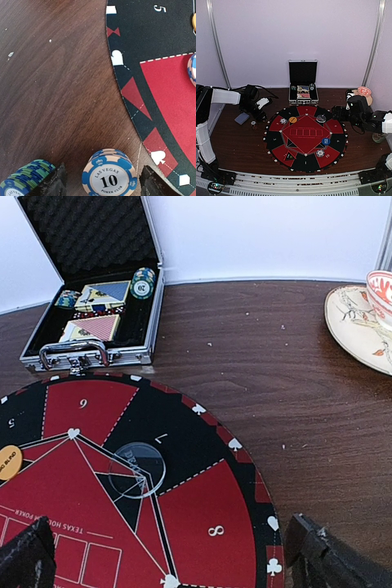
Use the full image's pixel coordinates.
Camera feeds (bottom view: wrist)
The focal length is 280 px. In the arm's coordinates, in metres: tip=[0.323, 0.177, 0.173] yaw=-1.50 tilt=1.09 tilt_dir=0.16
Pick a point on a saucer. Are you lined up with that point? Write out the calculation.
Saucer: at (357, 329)
Where the gripper would land if it went straight down: (203, 558)
Error right in the picture ≈ 0.254 m
Error up in the picture ≈ 0.259 m
Picture right, in the arm's axes = (cos(yaw), sin(yaw)) = (cos(-1.50), sin(-1.50)) = (0.071, -0.997)
Picture up, in the arm's axes = (-sin(yaw), cos(yaw)) = (0.997, 0.071)
Move = error right × picture right + error up × picture up = 0.254 × (0.071, -0.997) + 0.259 × (0.997, 0.071) = (0.276, -0.235) m
Goal = tip + move = (0.323, 0.177) + (0.276, -0.235) = (0.599, -0.058) m
Length of the move = √(0.276² + (-0.235)²) = 0.362 m
Lined up (within 0.02 m)? 0.362 ≥ 0.02, so no
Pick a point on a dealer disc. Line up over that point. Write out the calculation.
Dealer disc: at (136, 469)
Where the gripper would land if it went straight down: (203, 558)
Error right in the picture ≈ -0.064 m
Error up in the picture ≈ 0.093 m
Picture right, in the arm's axes = (cos(yaw), sin(yaw)) = (cos(-1.50), sin(-1.50)) = (0.071, -0.997)
Picture up, in the arm's axes = (-sin(yaw), cos(yaw)) = (0.997, 0.071)
Move = error right × picture right + error up × picture up = -0.064 × (0.071, -0.997) + 0.093 × (0.997, 0.071) = (0.088, 0.070) m
Goal = tip + move = (0.323, 0.177) + (0.088, 0.070) = (0.411, 0.247) m
Length of the move = √(0.088² + 0.070²) = 0.112 m
Lined up before the move (within 0.02 m)? 0.112 ≥ 0.02, so no
